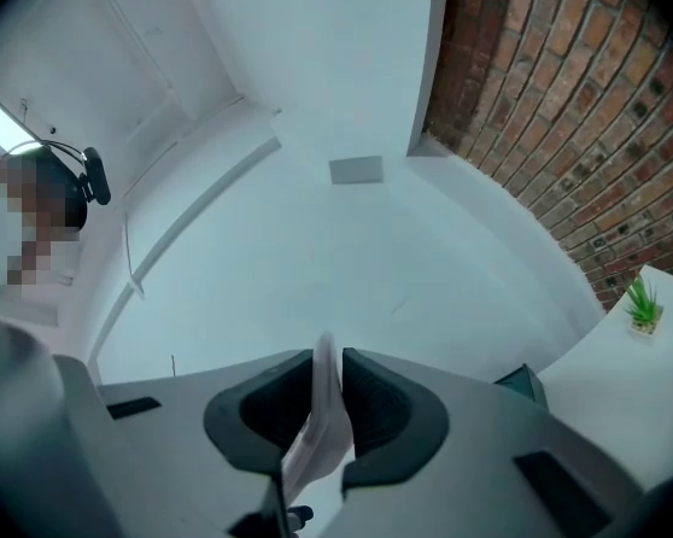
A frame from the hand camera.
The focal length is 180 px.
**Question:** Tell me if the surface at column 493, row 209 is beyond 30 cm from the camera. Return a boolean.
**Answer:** true

